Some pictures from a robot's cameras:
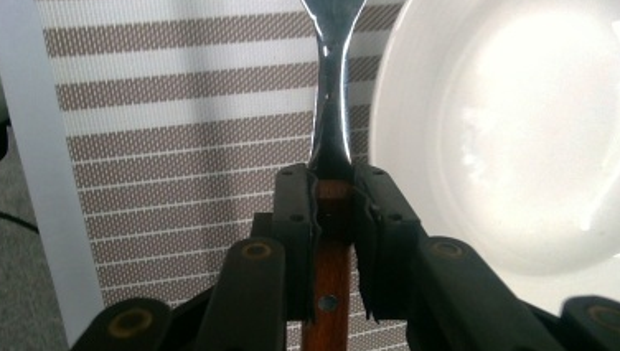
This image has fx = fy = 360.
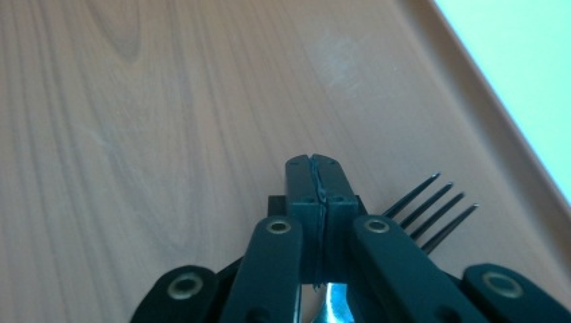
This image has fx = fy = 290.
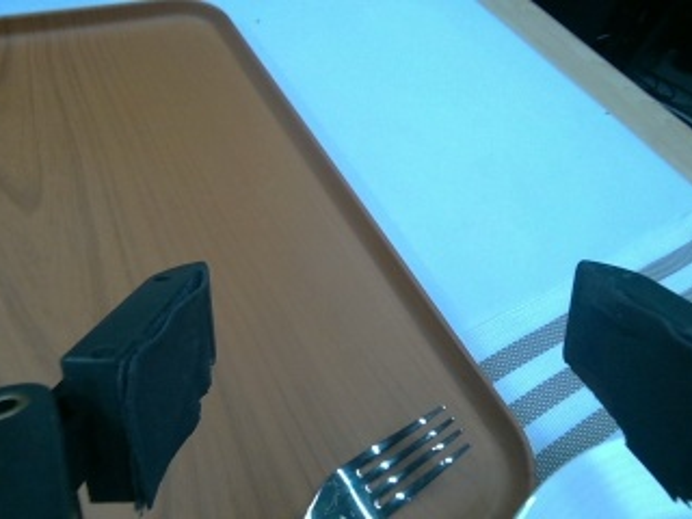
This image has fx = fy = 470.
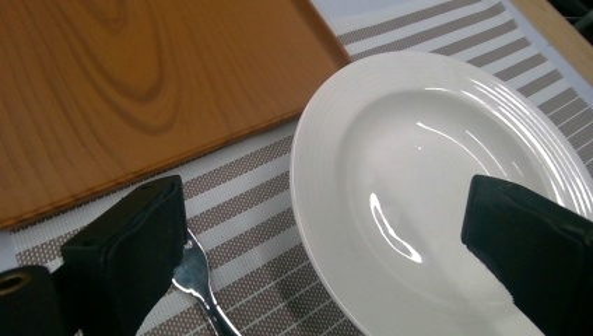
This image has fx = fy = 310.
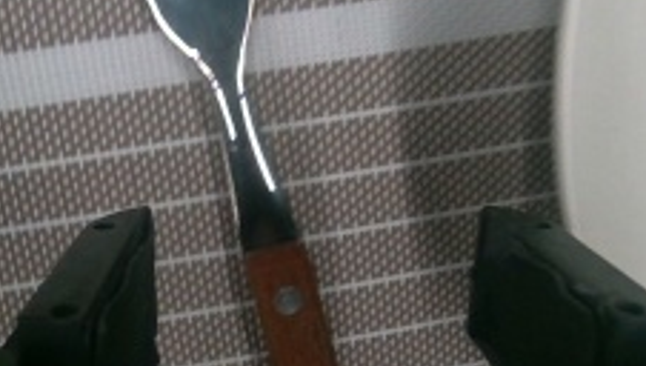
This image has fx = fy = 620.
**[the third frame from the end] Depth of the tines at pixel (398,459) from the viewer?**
about 19.1 centimetres

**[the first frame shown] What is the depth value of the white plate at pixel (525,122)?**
about 19.2 centimetres

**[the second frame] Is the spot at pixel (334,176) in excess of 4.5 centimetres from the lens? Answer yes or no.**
yes

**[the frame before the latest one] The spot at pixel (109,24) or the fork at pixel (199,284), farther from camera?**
the spot at pixel (109,24)

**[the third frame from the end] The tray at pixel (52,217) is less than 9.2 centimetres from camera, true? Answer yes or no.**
no

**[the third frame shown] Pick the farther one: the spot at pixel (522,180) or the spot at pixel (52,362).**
the spot at pixel (522,180)

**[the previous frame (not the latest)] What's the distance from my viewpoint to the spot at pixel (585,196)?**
about 20.3 centimetres

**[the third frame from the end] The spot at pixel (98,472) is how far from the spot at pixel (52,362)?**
about 15.3 centimetres

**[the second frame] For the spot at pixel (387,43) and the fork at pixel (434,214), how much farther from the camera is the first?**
about 2.6 centimetres

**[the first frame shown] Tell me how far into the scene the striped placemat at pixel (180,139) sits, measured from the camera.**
about 16.7 centimetres

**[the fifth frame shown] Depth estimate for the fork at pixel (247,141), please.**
about 13.5 centimetres

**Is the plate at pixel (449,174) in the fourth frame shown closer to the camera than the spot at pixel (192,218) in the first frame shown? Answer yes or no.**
no

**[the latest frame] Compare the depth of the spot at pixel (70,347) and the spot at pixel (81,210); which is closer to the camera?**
the spot at pixel (70,347)

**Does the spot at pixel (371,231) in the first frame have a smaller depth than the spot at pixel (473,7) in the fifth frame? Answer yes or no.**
yes

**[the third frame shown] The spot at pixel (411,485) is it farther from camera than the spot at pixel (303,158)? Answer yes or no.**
no

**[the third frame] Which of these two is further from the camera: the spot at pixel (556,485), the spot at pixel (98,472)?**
the spot at pixel (556,485)

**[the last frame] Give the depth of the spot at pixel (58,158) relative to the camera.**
about 12.9 centimetres

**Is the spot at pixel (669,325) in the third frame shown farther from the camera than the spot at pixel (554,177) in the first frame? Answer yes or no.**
no

